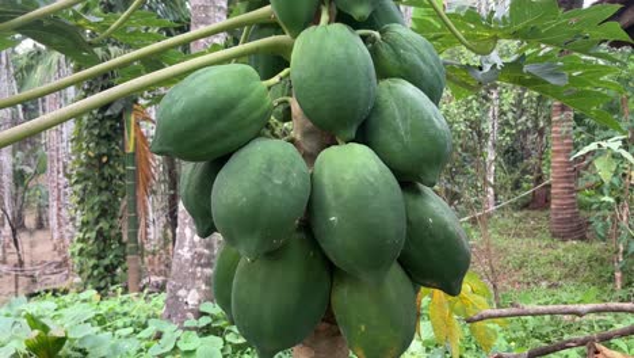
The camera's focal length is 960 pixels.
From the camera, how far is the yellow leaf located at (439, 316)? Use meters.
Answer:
1.91 m.
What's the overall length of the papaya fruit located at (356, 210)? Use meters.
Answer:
0.21 m.
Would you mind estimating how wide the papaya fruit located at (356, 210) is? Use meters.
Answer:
0.14 m.
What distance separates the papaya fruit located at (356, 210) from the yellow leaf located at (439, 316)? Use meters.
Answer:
0.53 m.
